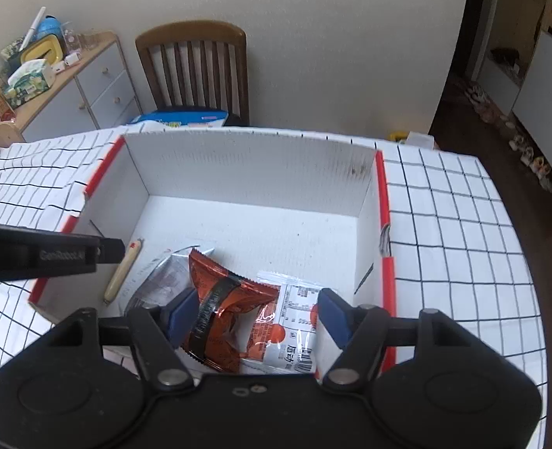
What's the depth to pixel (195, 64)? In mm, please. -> 951 millimeters.
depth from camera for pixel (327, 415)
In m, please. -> 0.046 meters.
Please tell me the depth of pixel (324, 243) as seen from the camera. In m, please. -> 0.328 meters.
